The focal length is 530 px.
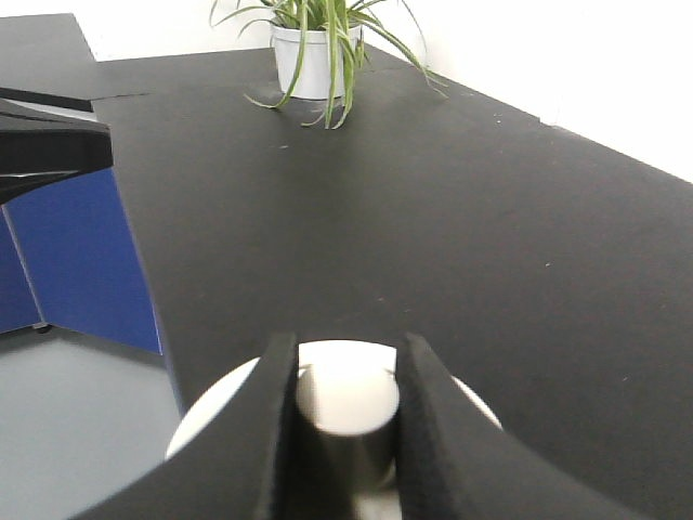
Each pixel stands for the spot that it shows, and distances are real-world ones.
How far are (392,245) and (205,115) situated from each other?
0.515m

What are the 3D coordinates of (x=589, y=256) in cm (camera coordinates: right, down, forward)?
(28.8, 1.6, 64.4)

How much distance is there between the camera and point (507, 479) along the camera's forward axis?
0.070 metres

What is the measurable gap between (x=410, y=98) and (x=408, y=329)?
0.698 metres

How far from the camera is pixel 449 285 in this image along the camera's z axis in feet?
1.914

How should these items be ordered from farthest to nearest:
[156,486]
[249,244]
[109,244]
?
1. [109,244]
2. [249,244]
3. [156,486]

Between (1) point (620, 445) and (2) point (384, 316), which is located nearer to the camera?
(1) point (620, 445)

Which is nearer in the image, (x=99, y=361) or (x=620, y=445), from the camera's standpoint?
(x=620, y=445)

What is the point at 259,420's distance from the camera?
84 millimetres

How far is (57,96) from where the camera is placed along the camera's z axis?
103.7 cm

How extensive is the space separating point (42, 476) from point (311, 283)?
96.2 cm

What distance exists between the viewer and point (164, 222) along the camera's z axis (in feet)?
2.143

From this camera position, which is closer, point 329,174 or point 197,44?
point 329,174

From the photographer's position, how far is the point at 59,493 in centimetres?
112.5

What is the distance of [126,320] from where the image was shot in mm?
1363

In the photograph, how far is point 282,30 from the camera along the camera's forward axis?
1.015 meters

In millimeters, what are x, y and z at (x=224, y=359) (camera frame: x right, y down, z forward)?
(-105, 100, 465)

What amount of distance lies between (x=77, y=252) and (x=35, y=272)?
19.0 cm

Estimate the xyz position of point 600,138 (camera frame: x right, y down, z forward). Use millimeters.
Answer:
(432, -179, 928)

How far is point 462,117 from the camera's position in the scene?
1006mm

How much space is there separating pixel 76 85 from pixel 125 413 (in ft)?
2.481

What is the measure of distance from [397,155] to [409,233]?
228 mm

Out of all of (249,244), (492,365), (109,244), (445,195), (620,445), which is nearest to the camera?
(620,445)
